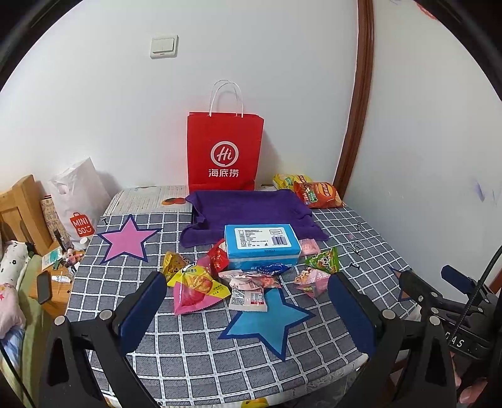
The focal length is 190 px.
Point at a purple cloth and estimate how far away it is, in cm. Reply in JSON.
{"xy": [216, 208], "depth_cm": 57.4}
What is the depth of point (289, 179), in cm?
70.6
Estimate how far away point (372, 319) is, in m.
0.060
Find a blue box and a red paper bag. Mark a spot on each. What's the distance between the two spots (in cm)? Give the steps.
Blue box: at (255, 245), depth ~ 38.3 cm
Red paper bag: at (223, 143), depth ~ 53.6 cm
Offset in the image plane ~ 28.6 cm
Depth offset = 53.6 - 38.3 = 15.3 cm
Straight-line distance = sqrt(offset in the image plane**2 + depth offset**2) = sqrt(28.6**2 + 15.3**2) = 32.4 cm
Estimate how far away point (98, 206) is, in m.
0.511
